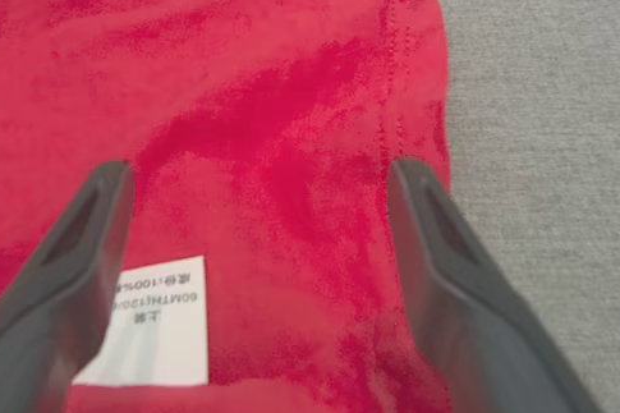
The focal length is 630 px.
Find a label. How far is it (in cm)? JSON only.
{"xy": [155, 339], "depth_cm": 12.9}
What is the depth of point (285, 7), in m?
0.196
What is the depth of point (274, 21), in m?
0.192
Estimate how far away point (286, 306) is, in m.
0.137
